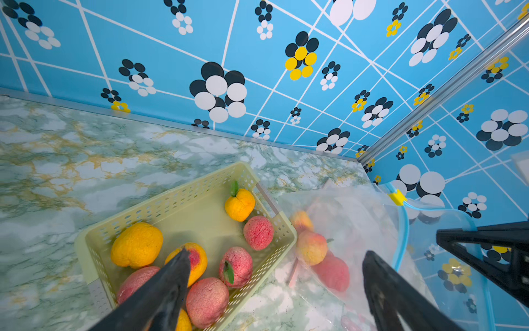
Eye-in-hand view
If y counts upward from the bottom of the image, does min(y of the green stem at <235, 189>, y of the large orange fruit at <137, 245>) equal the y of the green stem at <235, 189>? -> No.
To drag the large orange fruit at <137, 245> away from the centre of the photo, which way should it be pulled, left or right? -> Left.
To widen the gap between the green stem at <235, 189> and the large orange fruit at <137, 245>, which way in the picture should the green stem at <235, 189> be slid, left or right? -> Right.
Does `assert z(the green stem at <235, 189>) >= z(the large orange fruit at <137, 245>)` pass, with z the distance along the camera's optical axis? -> Yes.
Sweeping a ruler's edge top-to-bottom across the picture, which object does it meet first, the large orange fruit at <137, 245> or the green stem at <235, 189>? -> The green stem.
